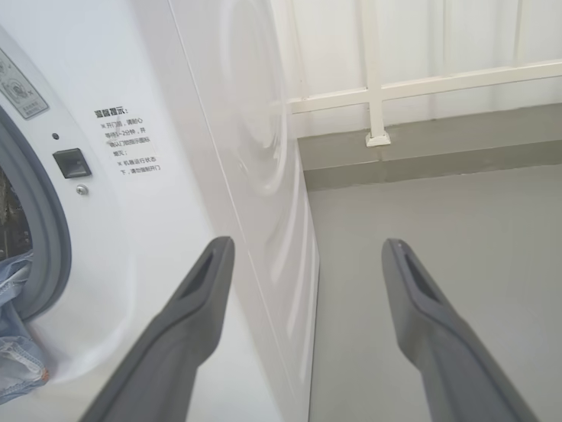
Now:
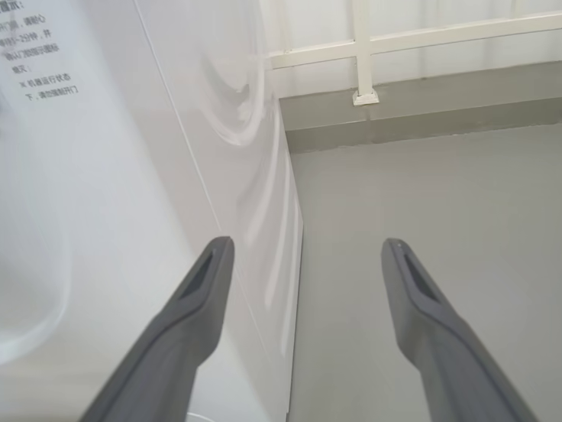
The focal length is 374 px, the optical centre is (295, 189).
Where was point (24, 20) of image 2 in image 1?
[126, 121]
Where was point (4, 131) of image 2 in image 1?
[94, 192]
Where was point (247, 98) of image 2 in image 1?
[274, 151]
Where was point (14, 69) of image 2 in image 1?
[115, 153]
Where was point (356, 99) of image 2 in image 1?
[369, 141]
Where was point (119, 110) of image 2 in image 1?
[188, 182]
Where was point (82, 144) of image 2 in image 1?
[157, 205]
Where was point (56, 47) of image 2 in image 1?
[147, 139]
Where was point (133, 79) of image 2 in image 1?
[198, 157]
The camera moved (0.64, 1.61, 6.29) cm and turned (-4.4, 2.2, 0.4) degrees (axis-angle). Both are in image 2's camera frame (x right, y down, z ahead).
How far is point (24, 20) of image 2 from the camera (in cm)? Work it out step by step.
In image 1: (126, 121)
Lens distortion: too large to triangulate
Depth ≈ 16.4 cm
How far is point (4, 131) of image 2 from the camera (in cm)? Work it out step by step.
In image 1: (94, 192)
Lens distortion: too large to triangulate
Depth ≈ 21.8 cm
